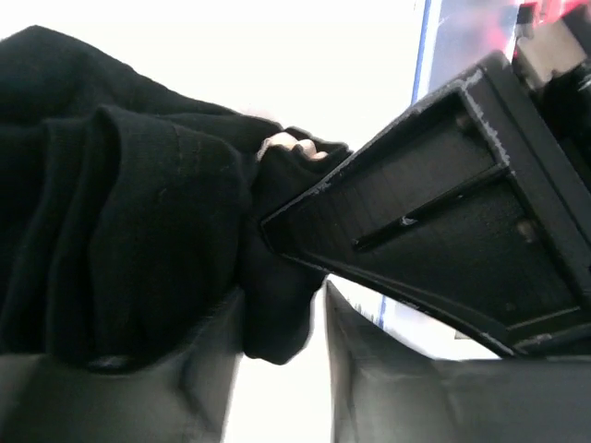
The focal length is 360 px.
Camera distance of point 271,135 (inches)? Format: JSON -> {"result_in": 5.4}
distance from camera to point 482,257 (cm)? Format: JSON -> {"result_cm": 9.3}
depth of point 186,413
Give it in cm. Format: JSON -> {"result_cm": 6.8}
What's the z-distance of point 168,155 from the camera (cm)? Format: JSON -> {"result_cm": 10.7}
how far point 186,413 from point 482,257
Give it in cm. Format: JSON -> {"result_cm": 7.8}
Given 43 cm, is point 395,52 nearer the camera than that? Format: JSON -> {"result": true}
